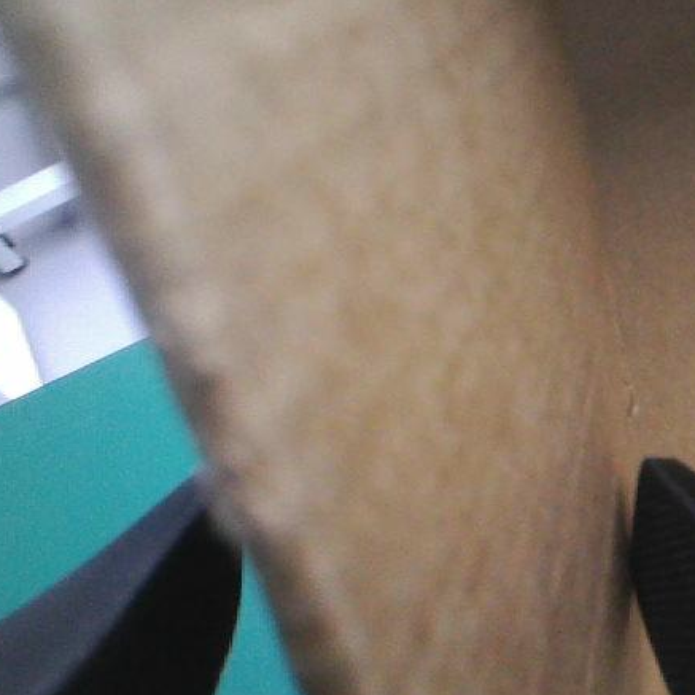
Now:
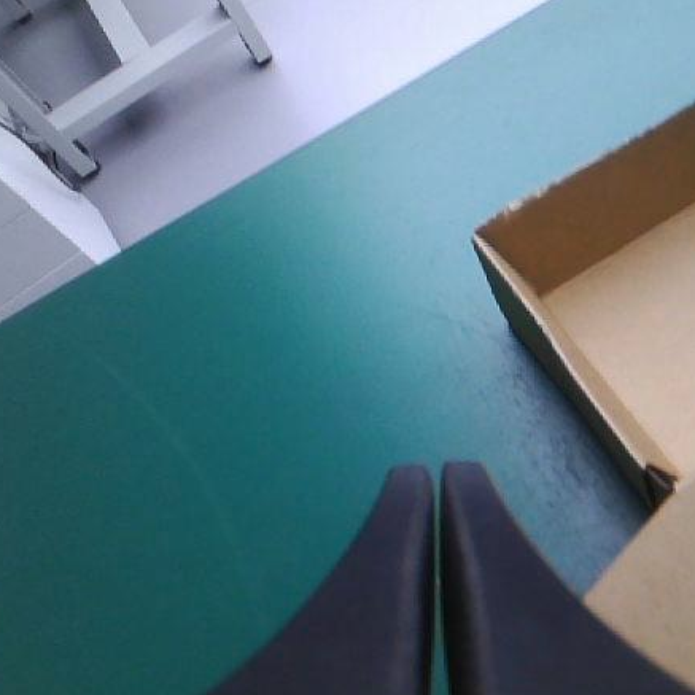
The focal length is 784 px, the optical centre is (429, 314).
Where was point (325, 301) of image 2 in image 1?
hidden
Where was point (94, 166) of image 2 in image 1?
[20, 262]
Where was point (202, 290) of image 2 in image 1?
[22, 501]
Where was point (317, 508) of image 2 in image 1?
out of view
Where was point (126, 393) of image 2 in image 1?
out of view
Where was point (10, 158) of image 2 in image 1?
out of view
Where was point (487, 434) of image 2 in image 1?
out of view
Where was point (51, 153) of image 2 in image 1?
out of view
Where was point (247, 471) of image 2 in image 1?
out of view
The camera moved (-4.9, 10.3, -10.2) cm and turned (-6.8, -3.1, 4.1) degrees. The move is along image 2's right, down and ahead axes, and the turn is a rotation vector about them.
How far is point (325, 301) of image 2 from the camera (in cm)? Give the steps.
Same point in image 1: hidden, so can't triangulate
Depth ≈ 63.4 cm
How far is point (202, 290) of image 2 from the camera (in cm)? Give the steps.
Same point in image 1: (22, 501)
Lens distortion: small
Without the rotation = (22, 501) rotated by (6.8, 3.1, -4.1) degrees = (93, 427)
Shift in y = 427 − 290 = 137 px
Pixels from centre = 427 − 314 = 113 px
Depth = (focal length × move down − pixels from centre × move ahead) / shift = (784 × 10.3 − 113 × (-10.2)) / 137 = (8075.2 − (-1152.6)) / 137 = 9227.8 / 137 = 67.4 cm
